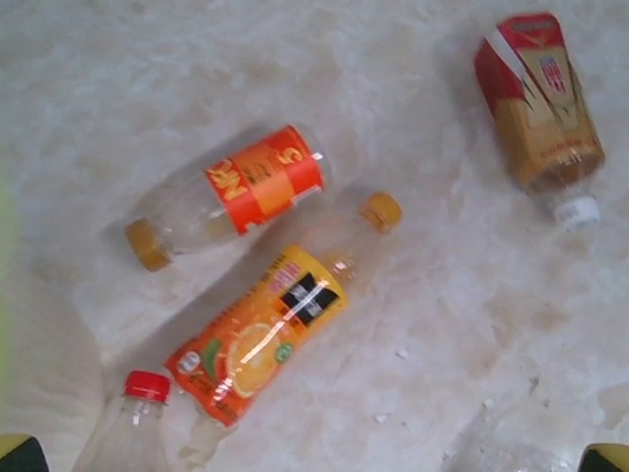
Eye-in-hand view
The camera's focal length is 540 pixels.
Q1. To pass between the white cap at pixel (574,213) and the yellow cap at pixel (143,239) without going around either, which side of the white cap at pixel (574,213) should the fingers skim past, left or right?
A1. left

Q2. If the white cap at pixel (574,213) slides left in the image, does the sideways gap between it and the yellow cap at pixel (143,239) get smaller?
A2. yes

